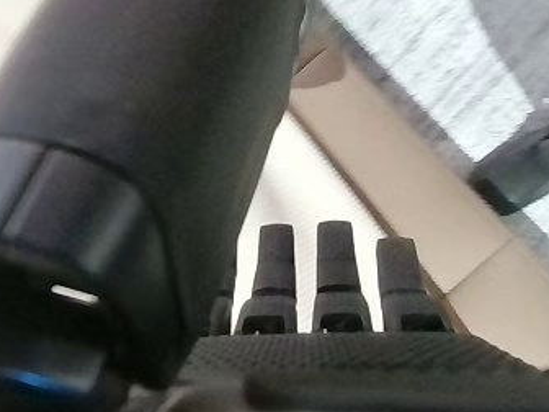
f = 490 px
<question>Roughly how far is the spot at pixel (66, 358) from the spot at pixel (307, 197) in the actual scene?</question>
<answer>Just about 375 mm.</answer>
<question>Looking at this photo, what's the depth of the spot at pixel (66, 358)?</question>
<answer>Roughly 52 mm.</answer>
<question>Range to the spot at pixel (307, 197)?</question>
<answer>About 423 mm from the camera.</answer>
<question>Would you say the spot at pixel (97, 316) is behind the spot at pixel (487, 111), depth-wise, from the camera's view?</question>
<answer>no</answer>
<question>How much is the distance from the spot at pixel (546, 48) to the spot at pixel (409, 17)?</question>
<answer>Estimated: 171 mm.</answer>
